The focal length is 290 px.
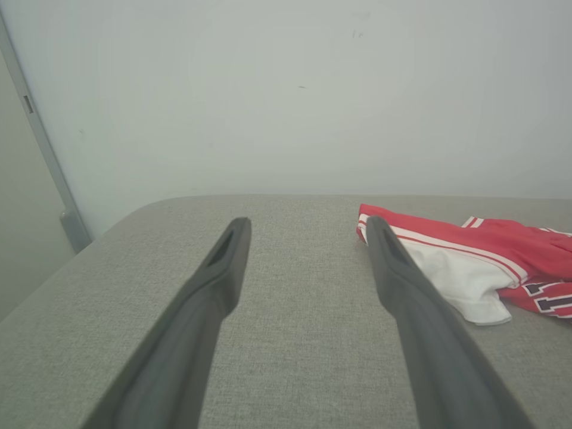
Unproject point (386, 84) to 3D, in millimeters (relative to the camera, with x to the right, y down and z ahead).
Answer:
(194, -250, 538)

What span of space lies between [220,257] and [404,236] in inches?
9.70

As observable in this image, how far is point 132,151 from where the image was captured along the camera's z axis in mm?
699

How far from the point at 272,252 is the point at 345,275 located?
9.2 cm

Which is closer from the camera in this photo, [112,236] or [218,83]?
[112,236]

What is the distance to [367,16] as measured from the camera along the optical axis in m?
0.492

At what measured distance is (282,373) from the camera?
8.77 inches

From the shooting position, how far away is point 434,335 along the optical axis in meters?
0.060

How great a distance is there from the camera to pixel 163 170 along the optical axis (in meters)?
0.710

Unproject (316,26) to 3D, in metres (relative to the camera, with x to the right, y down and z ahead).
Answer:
(0.055, -0.341, 0.513)

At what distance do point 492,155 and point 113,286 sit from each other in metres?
0.690

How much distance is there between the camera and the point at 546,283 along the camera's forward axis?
236 millimetres

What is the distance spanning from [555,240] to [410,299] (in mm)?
286

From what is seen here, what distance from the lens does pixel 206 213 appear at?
466mm

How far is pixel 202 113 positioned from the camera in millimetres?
627

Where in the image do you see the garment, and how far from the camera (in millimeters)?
(535,263), 237 millimeters

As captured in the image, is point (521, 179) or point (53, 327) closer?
point (53, 327)

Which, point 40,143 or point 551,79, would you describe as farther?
point 40,143
